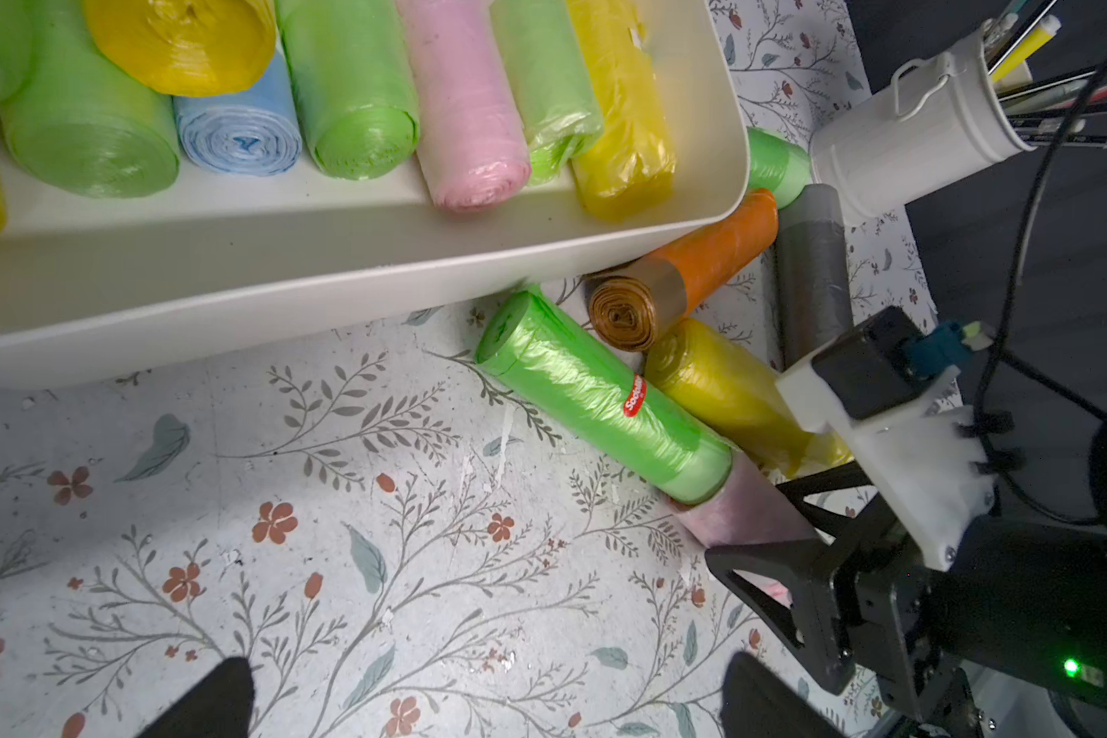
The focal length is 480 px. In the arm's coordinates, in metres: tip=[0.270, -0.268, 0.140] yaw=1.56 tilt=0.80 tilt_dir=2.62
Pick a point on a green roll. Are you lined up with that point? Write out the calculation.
Green roll: at (599, 406)
Going straight down, the gripper lands at: (353, 593)
Gap right in the picture ≈ 0.103 m
Gap up in the picture ≈ 0.079 m
Picture right, in the arm's axes = (cos(yaw), sin(yaw)) = (cos(1.56), sin(1.56)) = (0.011, 1.000)
Picture up, in the arm's axes = (-sin(yaw), cos(yaw)) = (-1.000, 0.011)
Move = gap right × picture right + gap up × picture up = 0.103 × (0.011, 1.000) + 0.079 × (-1.000, 0.011) = (-0.078, 0.104) m
Goal = tip + move = (0.270, -0.268) + (-0.078, 0.104) = (0.192, -0.164) m
Distance to move = √((-0.078)² + 0.104²) = 0.130 m
Lined up (within 0.02 m)? 0.130 ≥ 0.02, so no
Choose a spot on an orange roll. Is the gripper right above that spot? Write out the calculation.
Orange roll: at (686, 274)
Going straight down, the gripper lands at: (353, 593)
Gap right in the picture ≈ 0.160 m
Gap up in the picture ≈ 0.152 m
Picture right, in the arm's axes = (cos(yaw), sin(yaw)) = (cos(1.56), sin(1.56)) = (0.011, 1.000)
Picture up, in the arm's axes = (-sin(yaw), cos(yaw)) = (-1.000, 0.011)
Move = gap right × picture right + gap up × picture up = 0.160 × (0.011, 1.000) + 0.152 × (-1.000, 0.011) = (-0.150, 0.162) m
Goal = tip + move = (0.270, -0.268) + (-0.150, 0.162) = (0.120, -0.106) m
Distance to move = √((-0.150)² + 0.162²) = 0.221 m
Lined up (within 0.02 m)? 0.221 ≥ 0.02, so no
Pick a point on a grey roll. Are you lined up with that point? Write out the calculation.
Grey roll: at (811, 274)
Going straight down, the gripper lands at: (353, 593)
Gap right in the picture ≈ 0.306 m
Gap up in the picture ≈ 0.190 m
Picture right, in the arm's axes = (cos(yaw), sin(yaw)) = (cos(1.56), sin(1.56)) = (0.011, 1.000)
Picture up, in the arm's axes = (-sin(yaw), cos(yaw)) = (-1.000, 0.011)
Move = gap right × picture right + gap up × picture up = 0.306 × (0.011, 1.000) + 0.190 × (-1.000, 0.011) = (-0.187, 0.308) m
Goal = tip + move = (0.270, -0.268) + (-0.187, 0.308) = (0.083, 0.040) m
Distance to move = √((-0.187)² + 0.308²) = 0.360 m
Lined up (within 0.02 m)? 0.360 ≥ 0.02, so no
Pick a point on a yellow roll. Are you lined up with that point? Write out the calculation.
Yellow roll: at (730, 397)
Going straight down, the gripper lands at: (353, 593)
Gap right in the picture ≈ 0.193 m
Gap up in the picture ≈ 0.091 m
Picture right, in the arm's axes = (cos(yaw), sin(yaw)) = (cos(1.56), sin(1.56)) = (0.011, 1.000)
Picture up, in the arm's axes = (-sin(yaw), cos(yaw)) = (-1.000, 0.011)
Move = gap right × picture right + gap up × picture up = 0.193 × (0.011, 1.000) + 0.091 × (-1.000, 0.011) = (-0.089, 0.194) m
Goal = tip + move = (0.270, -0.268) + (-0.089, 0.194) = (0.181, -0.074) m
Distance to move = √((-0.089)² + 0.194²) = 0.213 m
Lined up (within 0.02 m)? 0.213 ≥ 0.02, so no
